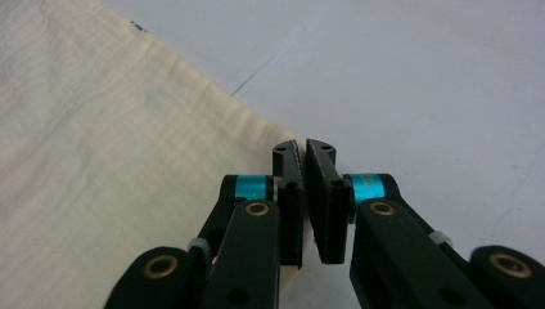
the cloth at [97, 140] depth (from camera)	15 centimetres
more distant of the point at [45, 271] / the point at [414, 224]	The point at [45, 271]
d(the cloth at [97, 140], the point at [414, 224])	15 centimetres
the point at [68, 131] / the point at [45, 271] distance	7 centimetres
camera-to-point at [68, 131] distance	15 centimetres
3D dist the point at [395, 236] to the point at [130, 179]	12 centimetres
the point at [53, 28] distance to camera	19 centimetres
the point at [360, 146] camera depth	13 centimetres
